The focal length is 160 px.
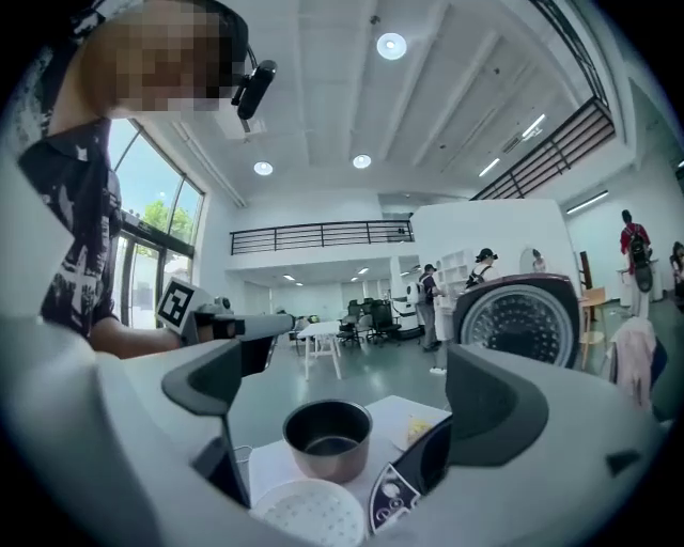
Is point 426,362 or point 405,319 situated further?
point 405,319

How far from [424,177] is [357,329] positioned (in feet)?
21.202

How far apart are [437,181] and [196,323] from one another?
8085mm

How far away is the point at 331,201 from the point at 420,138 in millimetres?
3963

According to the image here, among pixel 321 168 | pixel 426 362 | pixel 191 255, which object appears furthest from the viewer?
pixel 321 168

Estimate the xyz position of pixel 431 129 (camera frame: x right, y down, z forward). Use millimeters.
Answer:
(3093, -4725, 4013)

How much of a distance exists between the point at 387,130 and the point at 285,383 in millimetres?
7091

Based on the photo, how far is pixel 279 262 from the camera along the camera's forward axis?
15.255 ft

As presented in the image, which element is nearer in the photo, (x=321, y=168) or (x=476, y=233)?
(x=476, y=233)

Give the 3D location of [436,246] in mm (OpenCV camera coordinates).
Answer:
(2525, -588, 3832)

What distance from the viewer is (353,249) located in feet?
15.975

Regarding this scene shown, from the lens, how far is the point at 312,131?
13.251 ft

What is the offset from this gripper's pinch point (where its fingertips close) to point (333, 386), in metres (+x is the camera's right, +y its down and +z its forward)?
(-0.079, 1.587, 1.844)

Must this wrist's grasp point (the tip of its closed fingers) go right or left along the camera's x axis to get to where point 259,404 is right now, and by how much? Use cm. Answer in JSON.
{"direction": "left", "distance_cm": 97.5}

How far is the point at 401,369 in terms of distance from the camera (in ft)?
7.234

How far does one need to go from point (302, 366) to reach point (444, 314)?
3.212m

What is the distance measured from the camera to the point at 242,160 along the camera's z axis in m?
4.394

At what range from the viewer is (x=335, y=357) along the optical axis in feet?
7.210

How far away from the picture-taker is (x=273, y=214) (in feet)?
16.967

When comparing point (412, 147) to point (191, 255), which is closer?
point (191, 255)

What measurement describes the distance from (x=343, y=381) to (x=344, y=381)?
0.016 metres

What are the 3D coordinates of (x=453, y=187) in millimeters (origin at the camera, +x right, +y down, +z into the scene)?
(5022, -3597, 5817)

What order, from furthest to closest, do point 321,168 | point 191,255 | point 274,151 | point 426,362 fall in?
1. point 321,168
2. point 274,151
3. point 191,255
4. point 426,362

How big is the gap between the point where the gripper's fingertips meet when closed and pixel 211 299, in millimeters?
223

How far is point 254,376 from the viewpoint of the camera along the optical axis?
224.2 centimetres

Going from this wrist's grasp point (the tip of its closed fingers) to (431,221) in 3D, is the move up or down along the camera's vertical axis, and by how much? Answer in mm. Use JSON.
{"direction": "up", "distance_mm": 1332}

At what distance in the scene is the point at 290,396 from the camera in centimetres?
169.8
